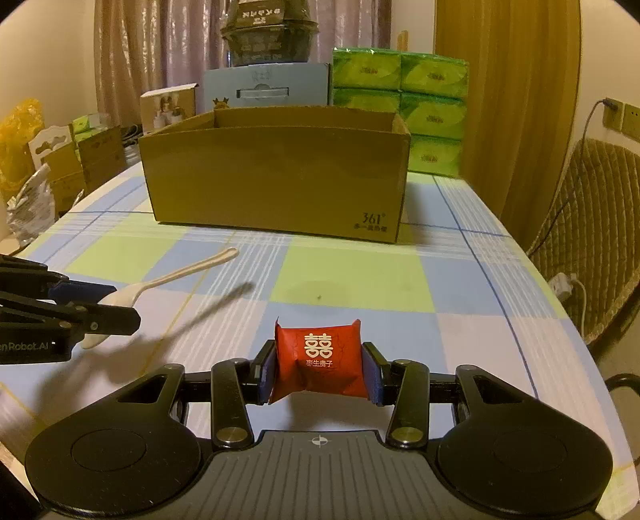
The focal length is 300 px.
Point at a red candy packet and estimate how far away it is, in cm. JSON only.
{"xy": [316, 360], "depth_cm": 10.6}
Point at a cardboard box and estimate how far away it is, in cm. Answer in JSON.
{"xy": [316, 170], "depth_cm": 30.3}
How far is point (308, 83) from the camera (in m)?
0.507
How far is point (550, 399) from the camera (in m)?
0.156
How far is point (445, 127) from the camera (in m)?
0.495
